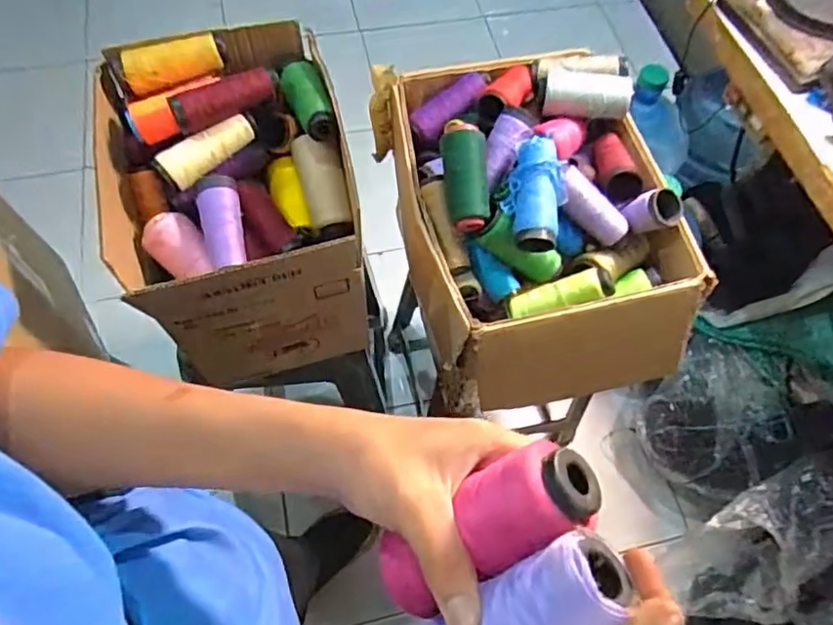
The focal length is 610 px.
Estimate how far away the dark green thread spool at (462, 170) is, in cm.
67.3
